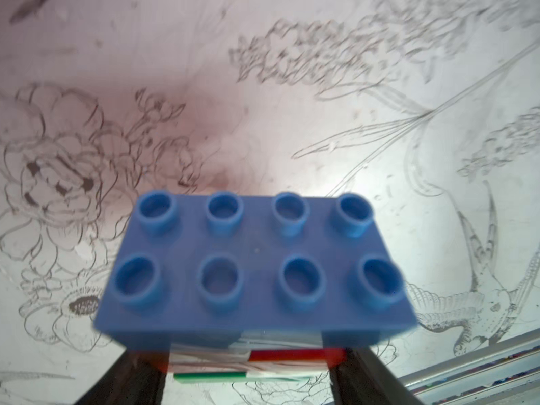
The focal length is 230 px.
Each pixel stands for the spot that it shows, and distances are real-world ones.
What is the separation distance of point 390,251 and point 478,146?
0.08 m

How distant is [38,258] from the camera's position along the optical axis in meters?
0.14

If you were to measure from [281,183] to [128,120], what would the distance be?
92 millimetres

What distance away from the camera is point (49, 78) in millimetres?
104

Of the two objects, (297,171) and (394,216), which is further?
(394,216)

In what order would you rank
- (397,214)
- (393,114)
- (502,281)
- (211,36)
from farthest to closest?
(502,281)
(397,214)
(393,114)
(211,36)

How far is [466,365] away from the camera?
227mm

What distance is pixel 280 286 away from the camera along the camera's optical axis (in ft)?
0.15

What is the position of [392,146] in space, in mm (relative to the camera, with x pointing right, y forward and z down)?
(73, 144, -31)

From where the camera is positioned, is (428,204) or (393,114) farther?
(428,204)

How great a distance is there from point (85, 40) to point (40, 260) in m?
0.13

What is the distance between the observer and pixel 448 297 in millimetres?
194

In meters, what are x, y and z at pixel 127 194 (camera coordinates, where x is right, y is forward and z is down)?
(-0.086, 0.129, -0.005)

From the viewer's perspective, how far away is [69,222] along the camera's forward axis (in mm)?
130

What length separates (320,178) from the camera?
144mm

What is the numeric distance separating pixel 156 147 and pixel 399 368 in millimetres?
265

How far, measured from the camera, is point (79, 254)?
0.452 feet
